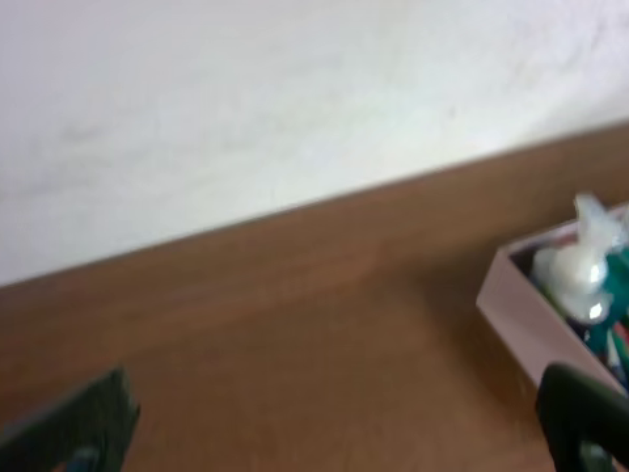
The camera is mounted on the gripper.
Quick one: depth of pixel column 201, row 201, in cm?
Roughly 55 cm.
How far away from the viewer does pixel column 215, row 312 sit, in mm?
It's about 491 mm away.
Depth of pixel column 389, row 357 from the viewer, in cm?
Maybe 44 cm.
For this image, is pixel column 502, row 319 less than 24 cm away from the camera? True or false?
false
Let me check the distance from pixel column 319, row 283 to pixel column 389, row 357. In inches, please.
Just about 5 in.
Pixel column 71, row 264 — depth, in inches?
Pixel column 71, row 264 sits about 22 in away.
